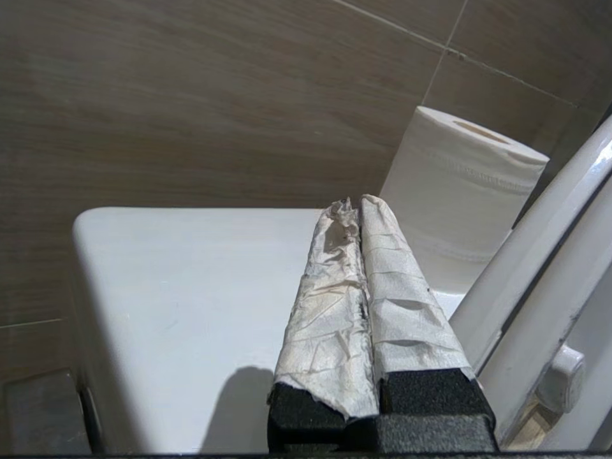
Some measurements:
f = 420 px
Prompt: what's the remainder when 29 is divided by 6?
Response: It's 5

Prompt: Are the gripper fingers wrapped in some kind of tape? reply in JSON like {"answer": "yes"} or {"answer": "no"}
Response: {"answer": "yes"}

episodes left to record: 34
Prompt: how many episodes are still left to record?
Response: There are 34 episodes left to record.

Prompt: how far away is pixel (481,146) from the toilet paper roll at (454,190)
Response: 3.1 cm.

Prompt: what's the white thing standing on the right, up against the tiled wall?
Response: It's a roll of toilet paper.

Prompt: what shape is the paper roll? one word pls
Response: Cylinder

